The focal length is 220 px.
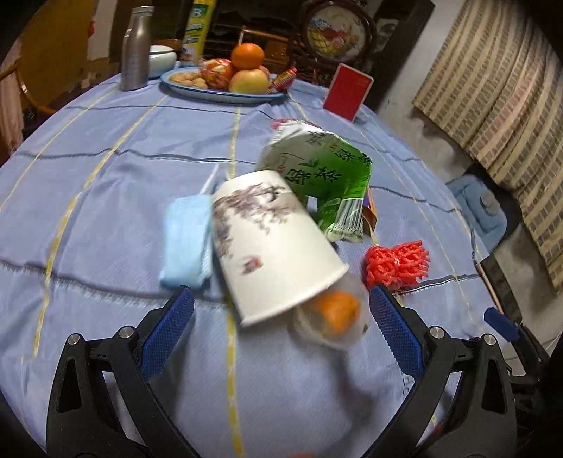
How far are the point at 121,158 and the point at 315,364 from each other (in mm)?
273

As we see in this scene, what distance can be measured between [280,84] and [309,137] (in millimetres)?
379

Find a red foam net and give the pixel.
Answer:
[397,264]

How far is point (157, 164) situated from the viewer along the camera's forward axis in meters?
0.20

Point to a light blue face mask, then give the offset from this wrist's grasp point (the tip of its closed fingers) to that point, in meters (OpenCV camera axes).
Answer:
(187, 242), offset (-0.059, -0.024, -0.006)

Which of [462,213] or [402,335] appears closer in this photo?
[402,335]

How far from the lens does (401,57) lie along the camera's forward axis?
1.17 meters

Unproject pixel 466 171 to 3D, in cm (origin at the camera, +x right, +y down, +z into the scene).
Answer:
(104.1, -30.7, 87.4)

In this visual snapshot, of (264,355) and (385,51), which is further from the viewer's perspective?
(385,51)

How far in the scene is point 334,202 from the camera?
16.1cm

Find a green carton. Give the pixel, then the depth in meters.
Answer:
[316,165], 0.154 meters

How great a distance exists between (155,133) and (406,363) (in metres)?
0.33

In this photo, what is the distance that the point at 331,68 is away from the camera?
51.6 cm

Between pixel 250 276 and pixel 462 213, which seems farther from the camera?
pixel 462 213

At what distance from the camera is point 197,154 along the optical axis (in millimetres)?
229

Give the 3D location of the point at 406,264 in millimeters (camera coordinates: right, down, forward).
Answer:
(110, 35, 167)

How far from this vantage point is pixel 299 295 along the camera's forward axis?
10.3 cm

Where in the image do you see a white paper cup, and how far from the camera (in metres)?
(267,242), 0.116 metres

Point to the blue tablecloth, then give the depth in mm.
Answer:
[105,197], 149 mm

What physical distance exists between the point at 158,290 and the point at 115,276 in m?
0.04

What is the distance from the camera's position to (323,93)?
64.9cm

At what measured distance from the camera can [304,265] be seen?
0.368 ft

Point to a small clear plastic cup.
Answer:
[334, 316]
